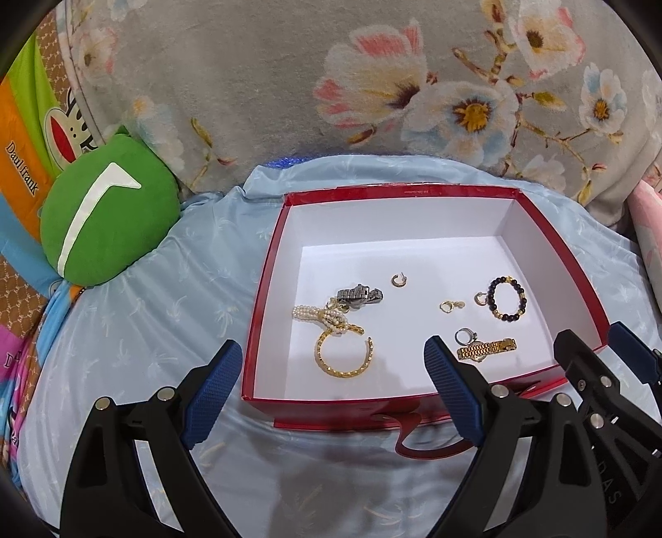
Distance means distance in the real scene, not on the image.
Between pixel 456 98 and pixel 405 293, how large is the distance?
1.031 feet

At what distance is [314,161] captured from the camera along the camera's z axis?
16.24 inches

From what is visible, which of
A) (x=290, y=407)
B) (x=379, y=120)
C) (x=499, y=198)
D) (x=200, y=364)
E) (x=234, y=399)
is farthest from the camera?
(x=379, y=120)

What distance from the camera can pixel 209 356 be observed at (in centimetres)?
25.4

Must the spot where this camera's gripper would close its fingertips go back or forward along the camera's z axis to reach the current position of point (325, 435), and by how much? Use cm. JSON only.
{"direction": "forward", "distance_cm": 5.9}

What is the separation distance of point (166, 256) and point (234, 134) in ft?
0.815

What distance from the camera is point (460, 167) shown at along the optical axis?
370mm

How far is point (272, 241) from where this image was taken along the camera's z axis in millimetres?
242

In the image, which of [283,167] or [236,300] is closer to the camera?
[236,300]

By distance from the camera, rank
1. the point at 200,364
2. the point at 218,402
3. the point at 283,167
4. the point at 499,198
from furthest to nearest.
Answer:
the point at 283,167, the point at 499,198, the point at 200,364, the point at 218,402

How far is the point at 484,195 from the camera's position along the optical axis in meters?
0.287

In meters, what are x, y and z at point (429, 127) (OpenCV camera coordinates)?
(0.164, -0.236, 0.356)

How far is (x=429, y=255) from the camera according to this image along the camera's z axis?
32.6 cm

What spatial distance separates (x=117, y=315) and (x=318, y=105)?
1.553ft

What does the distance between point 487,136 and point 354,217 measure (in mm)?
295

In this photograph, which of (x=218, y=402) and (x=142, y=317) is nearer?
(x=218, y=402)

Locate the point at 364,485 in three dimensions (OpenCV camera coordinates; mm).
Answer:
(28, 179, 154)

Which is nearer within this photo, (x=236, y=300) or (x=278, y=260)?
(x=278, y=260)

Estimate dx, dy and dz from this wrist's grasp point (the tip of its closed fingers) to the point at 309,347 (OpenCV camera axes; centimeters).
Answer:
(-2.2, 4.6, 12.5)

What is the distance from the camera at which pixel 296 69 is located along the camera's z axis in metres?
0.291

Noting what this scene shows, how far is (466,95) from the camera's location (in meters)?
0.288

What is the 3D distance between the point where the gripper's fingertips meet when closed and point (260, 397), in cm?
8.1

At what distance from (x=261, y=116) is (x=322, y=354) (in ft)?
1.230

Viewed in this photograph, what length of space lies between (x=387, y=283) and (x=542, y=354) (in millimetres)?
215

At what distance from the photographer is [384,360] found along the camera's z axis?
0.236 metres

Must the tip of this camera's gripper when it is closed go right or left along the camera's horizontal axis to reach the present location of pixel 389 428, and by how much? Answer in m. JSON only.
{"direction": "right", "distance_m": 0.051}

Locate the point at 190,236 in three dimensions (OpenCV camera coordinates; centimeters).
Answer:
(-24.8, -5.8, 40.0)
